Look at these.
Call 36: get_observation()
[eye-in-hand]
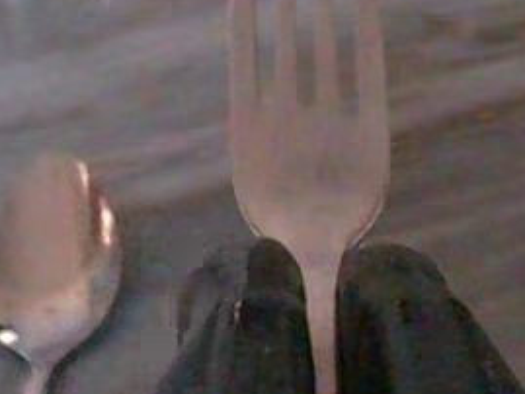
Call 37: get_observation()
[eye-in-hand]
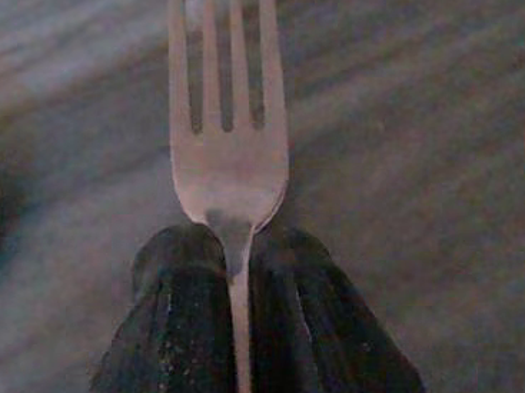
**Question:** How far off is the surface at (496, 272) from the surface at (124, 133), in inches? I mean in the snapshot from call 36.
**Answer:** 5.6 in

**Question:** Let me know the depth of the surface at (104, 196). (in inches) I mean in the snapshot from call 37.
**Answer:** 4.6 in

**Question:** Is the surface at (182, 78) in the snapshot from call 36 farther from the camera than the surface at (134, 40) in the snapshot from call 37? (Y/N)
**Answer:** Y

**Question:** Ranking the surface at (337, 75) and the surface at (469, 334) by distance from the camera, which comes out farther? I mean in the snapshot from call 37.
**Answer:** The surface at (337, 75)

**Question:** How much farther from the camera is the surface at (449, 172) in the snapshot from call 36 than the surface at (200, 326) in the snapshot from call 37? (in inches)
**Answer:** 7.1 in

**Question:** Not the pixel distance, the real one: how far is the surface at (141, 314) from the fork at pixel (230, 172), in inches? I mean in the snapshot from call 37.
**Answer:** 2.1 in

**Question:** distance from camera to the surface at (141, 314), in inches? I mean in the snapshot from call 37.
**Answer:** 2.8 in

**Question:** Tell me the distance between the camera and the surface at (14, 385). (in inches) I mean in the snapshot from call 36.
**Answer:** 7.6 in

